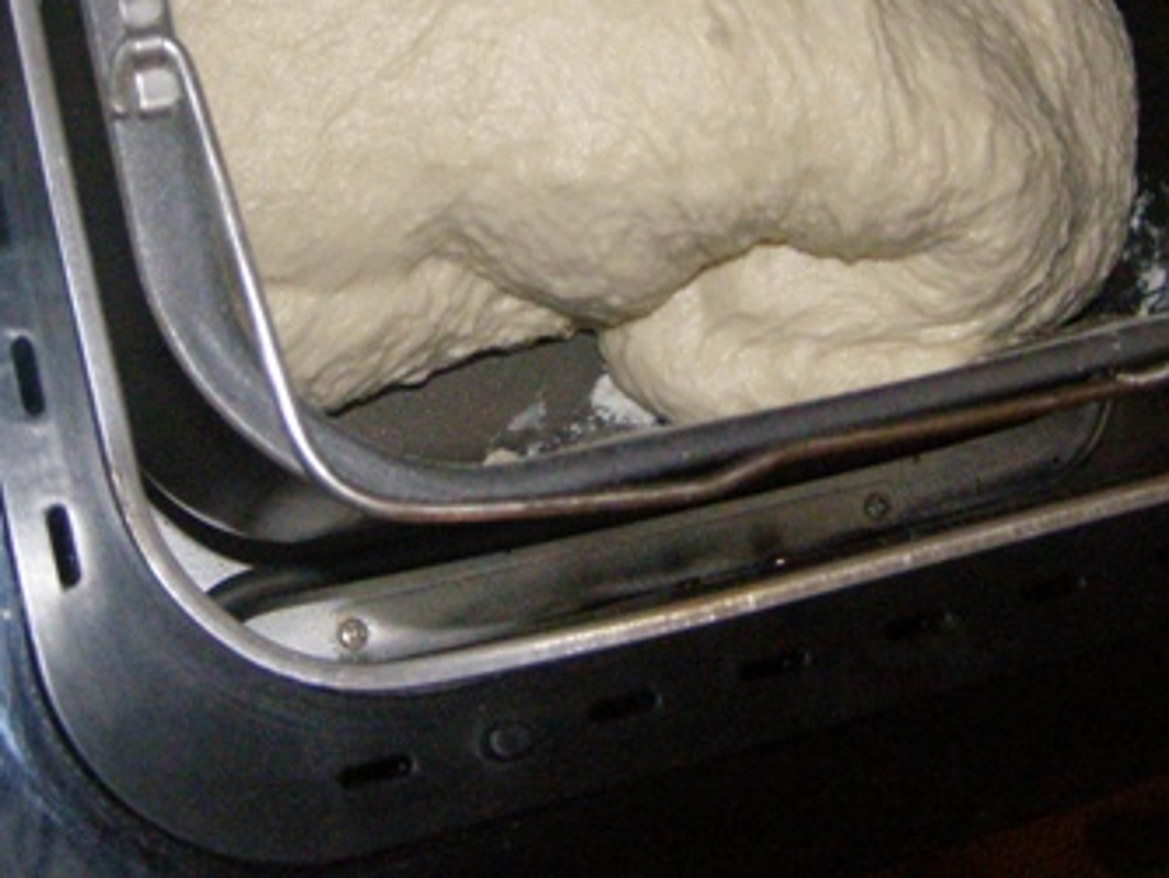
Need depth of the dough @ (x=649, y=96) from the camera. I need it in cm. 38.2cm
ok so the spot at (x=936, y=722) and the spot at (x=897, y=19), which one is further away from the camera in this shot the spot at (x=897, y=19)
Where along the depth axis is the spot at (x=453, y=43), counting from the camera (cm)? 38.5cm
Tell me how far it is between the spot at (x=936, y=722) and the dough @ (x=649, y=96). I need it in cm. 10.4cm
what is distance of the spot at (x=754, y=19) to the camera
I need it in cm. 38.9cm
